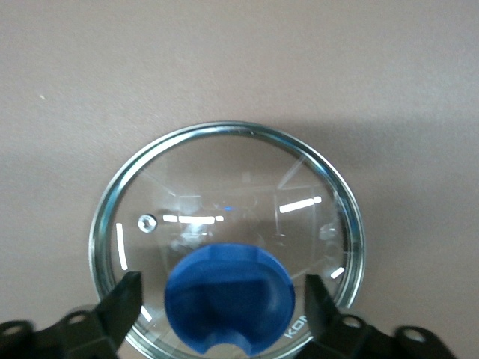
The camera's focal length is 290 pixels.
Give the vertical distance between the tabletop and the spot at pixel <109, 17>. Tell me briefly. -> It's 0.0 inches up.
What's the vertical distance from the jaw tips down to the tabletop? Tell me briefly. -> I'd estimate 1.1 inches.
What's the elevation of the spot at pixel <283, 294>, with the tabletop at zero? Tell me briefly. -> It's 2.3 inches up.
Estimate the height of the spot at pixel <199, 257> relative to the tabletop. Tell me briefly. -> Its height is 2.3 inches.
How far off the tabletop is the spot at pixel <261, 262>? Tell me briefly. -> Its height is 2.3 inches.
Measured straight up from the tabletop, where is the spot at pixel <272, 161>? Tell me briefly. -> It's 0.0 inches up.
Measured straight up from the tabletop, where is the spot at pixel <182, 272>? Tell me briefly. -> It's 2.3 inches up.
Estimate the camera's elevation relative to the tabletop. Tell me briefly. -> The camera is at 7.1 inches.
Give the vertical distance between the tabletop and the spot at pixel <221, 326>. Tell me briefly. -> It's 2.3 inches up.
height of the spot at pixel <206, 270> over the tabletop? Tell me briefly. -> Its height is 2.3 inches.
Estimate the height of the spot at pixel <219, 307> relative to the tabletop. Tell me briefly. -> It's 2.3 inches up.
